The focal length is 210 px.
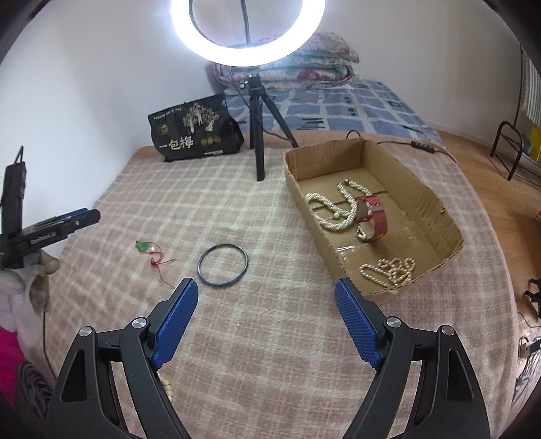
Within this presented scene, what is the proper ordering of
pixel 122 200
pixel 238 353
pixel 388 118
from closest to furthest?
pixel 238 353 → pixel 122 200 → pixel 388 118

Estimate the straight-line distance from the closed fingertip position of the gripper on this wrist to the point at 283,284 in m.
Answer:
0.12

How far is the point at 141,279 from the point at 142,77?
0.72m

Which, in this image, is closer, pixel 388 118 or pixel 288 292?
pixel 288 292

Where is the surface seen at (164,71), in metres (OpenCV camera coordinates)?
(-0.419, -0.632, 0.608)

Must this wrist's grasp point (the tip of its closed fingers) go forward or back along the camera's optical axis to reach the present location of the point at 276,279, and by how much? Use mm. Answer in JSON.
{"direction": "forward", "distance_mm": 117}

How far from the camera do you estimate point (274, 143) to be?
0.47 m

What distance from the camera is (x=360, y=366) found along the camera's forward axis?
0.525 feet

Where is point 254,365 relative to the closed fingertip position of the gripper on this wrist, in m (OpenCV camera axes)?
(-0.013, 0.111, 0.052)

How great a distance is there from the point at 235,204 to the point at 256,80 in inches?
9.15

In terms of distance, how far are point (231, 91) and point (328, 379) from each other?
122.7cm

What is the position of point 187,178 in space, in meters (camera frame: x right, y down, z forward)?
(-0.178, -0.103, 0.435)

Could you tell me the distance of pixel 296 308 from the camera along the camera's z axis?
0.713 feet

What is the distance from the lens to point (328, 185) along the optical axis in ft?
1.11

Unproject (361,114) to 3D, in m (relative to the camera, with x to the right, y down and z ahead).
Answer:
(0.330, -0.382, 0.596)

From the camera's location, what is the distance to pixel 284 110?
68.3cm

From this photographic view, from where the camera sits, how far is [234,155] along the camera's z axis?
467 millimetres

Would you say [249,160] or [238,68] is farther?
[238,68]

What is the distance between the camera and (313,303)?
0.22 metres

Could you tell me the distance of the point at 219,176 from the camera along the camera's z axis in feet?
1.37

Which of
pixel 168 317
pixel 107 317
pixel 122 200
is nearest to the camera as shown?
pixel 168 317

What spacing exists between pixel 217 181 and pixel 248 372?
34.2cm

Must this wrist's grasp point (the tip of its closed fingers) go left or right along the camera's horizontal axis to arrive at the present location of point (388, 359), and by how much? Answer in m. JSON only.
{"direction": "right", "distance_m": 0.040}

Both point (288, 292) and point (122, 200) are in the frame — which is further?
point (122, 200)

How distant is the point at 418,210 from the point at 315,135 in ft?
1.05

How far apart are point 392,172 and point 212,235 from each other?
306 mm

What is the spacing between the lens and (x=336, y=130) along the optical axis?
0.52m
